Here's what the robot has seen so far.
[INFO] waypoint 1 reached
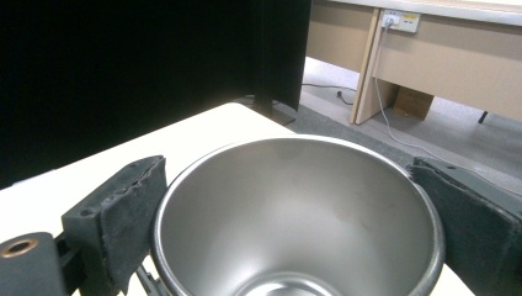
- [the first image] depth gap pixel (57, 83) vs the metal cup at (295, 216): 63.5 cm
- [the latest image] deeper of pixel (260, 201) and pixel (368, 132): pixel (368, 132)
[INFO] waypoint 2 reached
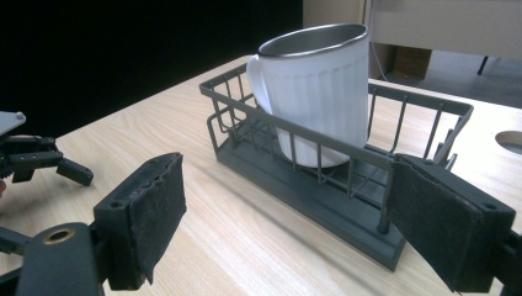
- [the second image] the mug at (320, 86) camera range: 18.5 cm
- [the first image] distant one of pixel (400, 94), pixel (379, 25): pixel (400, 94)
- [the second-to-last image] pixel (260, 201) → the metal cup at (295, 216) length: 1.8 cm
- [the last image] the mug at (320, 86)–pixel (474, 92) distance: 204.3 cm
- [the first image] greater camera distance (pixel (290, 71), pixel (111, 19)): pixel (290, 71)
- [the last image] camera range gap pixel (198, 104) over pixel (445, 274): 41.2 cm
